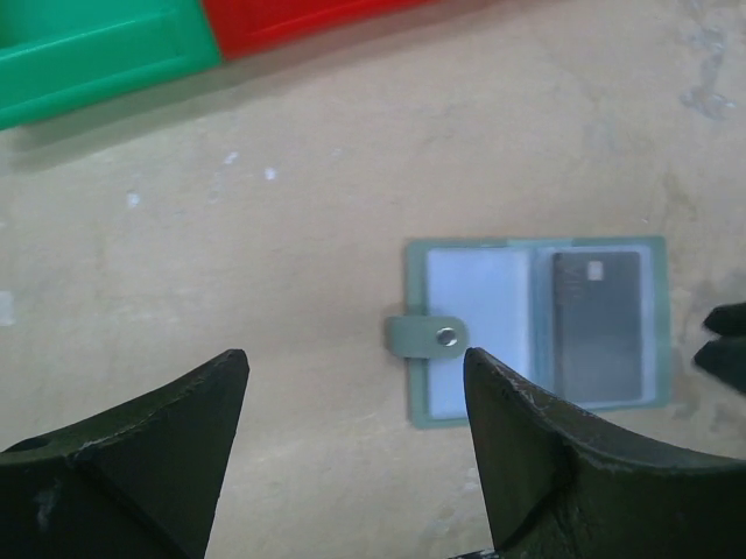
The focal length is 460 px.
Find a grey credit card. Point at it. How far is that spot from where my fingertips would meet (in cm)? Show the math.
Where the fingertips would meet: at (353, 359), depth ≈ 14.8 cm
Grey credit card: at (597, 290), depth ≈ 25.8 cm
Ahead = object depth − fingertip depth = 25.8 − 14.8 = 11.0 cm
Right of the fingertips ≈ 13.3 cm
Down from the fingertips ≈ -2.1 cm
Total distance = √(ahead² + right² + down²) = √(11.0² + 13.3² + (-2.1)²) = 17.4 cm
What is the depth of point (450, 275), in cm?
25.3
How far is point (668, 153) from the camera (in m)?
0.276
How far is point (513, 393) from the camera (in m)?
0.102
